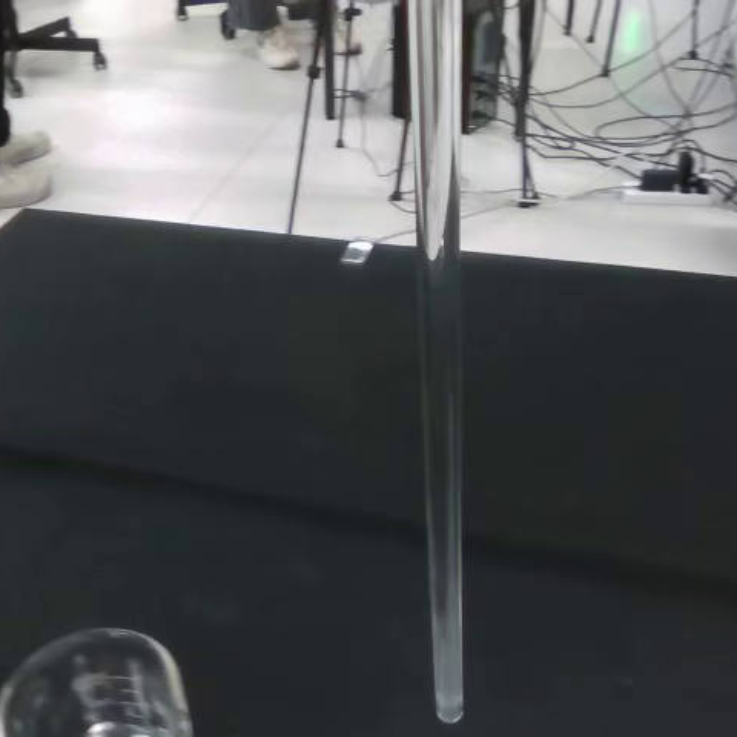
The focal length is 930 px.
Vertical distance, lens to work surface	39.8 cm
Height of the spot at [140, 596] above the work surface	0.0 cm
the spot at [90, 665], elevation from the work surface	8.1 cm
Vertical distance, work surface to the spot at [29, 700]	8.4 cm
